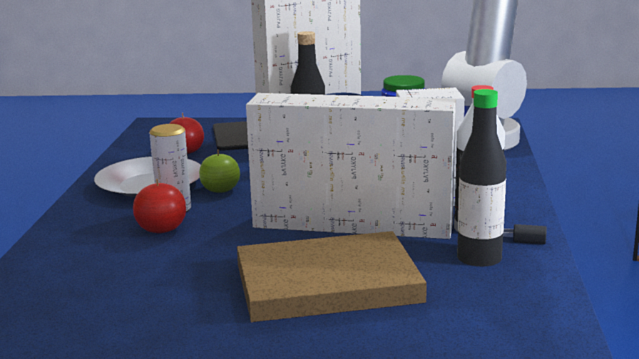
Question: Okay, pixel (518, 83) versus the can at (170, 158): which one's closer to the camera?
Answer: the can at (170, 158)

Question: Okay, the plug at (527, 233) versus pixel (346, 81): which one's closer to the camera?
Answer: the plug at (527, 233)

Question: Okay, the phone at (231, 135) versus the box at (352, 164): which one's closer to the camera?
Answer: the box

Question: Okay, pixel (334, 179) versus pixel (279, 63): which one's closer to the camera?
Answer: pixel (334, 179)

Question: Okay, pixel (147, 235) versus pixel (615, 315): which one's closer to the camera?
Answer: pixel (147, 235)

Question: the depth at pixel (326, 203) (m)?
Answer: 1.31 meters

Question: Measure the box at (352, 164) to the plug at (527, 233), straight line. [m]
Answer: 0.26 meters

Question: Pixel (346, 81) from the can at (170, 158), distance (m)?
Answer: 0.44 meters

